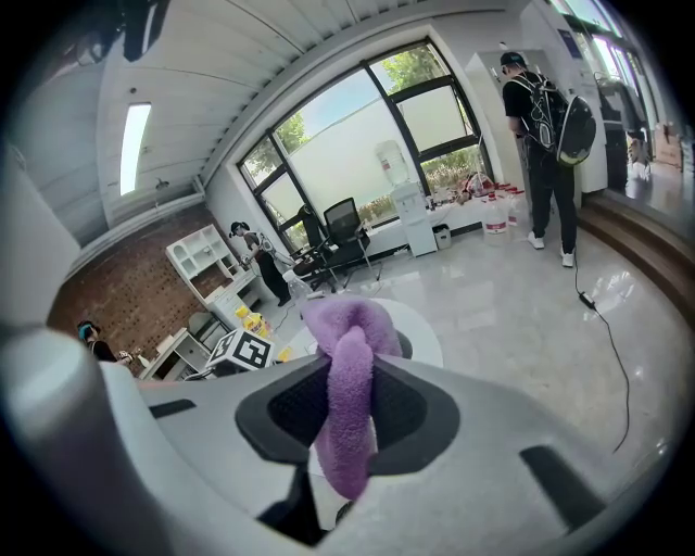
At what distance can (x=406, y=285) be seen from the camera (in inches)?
62.65

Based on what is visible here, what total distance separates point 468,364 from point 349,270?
1.957 m

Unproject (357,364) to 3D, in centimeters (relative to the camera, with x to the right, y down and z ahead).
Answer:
(0.4, 4.8, 7.9)

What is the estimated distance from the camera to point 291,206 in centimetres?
268.4

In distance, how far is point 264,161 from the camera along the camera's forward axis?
2.305m

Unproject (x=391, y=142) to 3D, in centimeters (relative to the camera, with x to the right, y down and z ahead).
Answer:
(42.3, -131.7, 137.4)

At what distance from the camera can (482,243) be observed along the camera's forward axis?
1.478 m

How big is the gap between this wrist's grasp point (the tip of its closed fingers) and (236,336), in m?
0.205

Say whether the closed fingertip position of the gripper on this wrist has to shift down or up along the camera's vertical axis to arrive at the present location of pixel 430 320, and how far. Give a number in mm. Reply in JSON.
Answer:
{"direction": "down", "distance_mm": 306}

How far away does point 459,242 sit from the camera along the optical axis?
170.8cm

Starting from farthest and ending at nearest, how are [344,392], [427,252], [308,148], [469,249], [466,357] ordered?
[308,148] > [427,252] > [469,249] > [466,357] > [344,392]

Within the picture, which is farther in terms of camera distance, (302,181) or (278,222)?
(278,222)

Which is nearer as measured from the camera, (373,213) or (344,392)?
(344,392)

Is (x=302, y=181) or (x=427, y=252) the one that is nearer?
(x=427, y=252)

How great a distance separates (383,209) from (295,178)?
1.465 meters

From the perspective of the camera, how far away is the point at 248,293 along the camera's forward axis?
302.5 cm

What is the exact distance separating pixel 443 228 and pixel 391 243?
69.7 centimetres

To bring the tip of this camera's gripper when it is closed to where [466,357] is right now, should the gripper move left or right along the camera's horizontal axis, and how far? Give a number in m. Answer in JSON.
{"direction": "right", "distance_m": 0.687}

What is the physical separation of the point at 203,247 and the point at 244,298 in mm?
1260

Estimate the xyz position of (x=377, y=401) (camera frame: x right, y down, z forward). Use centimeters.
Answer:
(1.6, 7.3, 7.8)

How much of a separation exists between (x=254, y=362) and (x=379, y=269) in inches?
77.70

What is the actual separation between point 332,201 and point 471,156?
207.6cm

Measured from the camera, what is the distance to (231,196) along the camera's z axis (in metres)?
2.451

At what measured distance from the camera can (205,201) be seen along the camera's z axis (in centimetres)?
266.8

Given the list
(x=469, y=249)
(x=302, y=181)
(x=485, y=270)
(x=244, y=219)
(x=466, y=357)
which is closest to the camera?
(x=466, y=357)

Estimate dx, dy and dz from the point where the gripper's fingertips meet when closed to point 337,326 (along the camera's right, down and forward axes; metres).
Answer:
(-0.001, -0.020, -0.008)

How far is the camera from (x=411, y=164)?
1.815 metres
